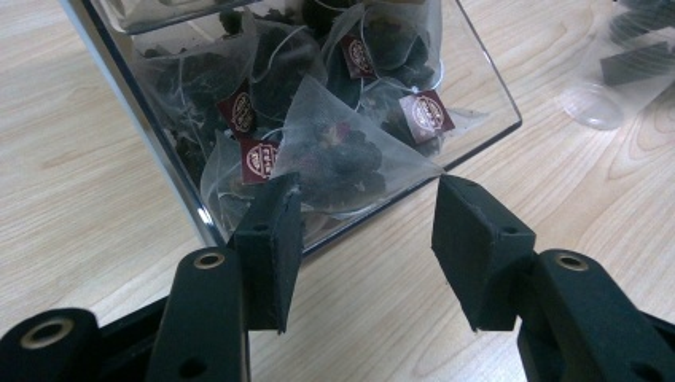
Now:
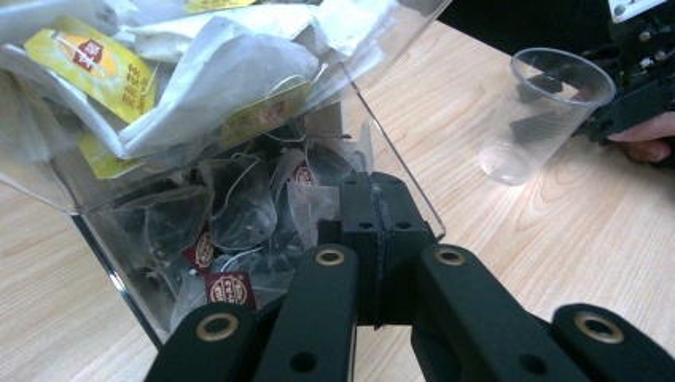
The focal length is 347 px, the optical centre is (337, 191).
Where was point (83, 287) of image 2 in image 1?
[123, 203]
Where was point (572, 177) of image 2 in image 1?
[673, 126]
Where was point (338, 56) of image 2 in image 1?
out of view
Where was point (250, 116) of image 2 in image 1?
out of view
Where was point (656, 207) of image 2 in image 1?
out of view
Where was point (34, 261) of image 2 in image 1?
[73, 175]
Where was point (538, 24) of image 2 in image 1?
out of view
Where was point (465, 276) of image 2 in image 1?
on the gripper
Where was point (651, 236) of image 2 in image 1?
out of view
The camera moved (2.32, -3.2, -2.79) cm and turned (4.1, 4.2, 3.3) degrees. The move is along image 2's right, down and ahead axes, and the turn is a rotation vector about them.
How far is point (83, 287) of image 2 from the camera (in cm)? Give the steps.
In image 1: (123, 203)
Lens distortion: small
Without the rotation = (123, 203) rotated by (-4.1, -4.2, -3.3) degrees = (86, 243)
Shift in y = 243 − 287 = -44 px
Pixels from centre = 243 − 191 = 52 px
Depth = (focal length × move down − pixels from centre × move ahead) / shift = (347 × (-3.2) − 52 × (-2.79)) / (-44) = (-1110.4 − (-145.08)) / (-44) = -965.32 / (-44) = 21.9 cm
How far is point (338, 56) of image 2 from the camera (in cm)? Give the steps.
In image 1: out of view, so can't triangulate
Depth ≈ 10.6 cm
